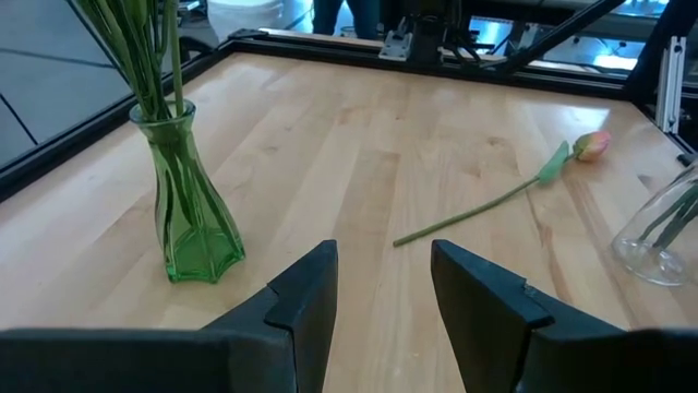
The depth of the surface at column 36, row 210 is 0.315 meters.
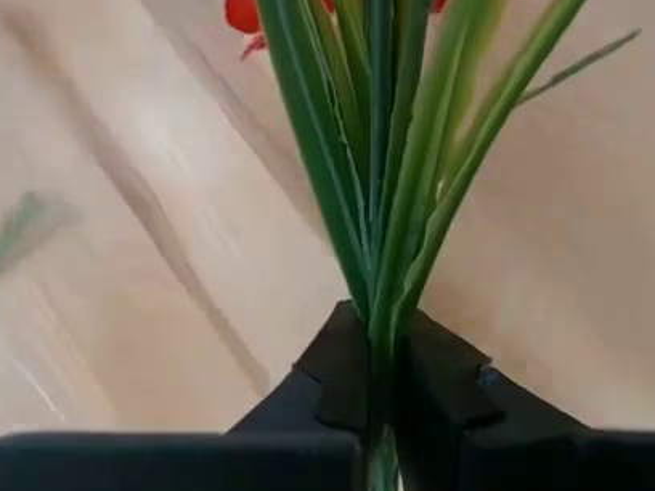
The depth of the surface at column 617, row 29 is 0.147 meters.
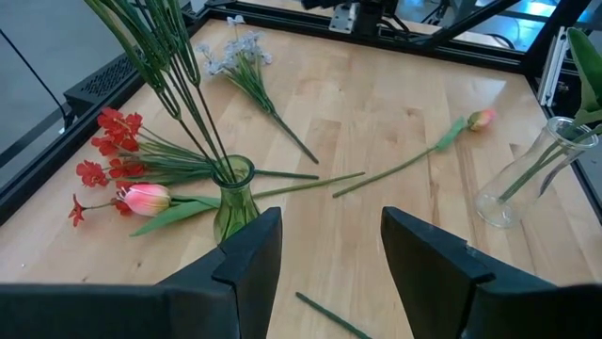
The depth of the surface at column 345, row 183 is 0.420 meters.
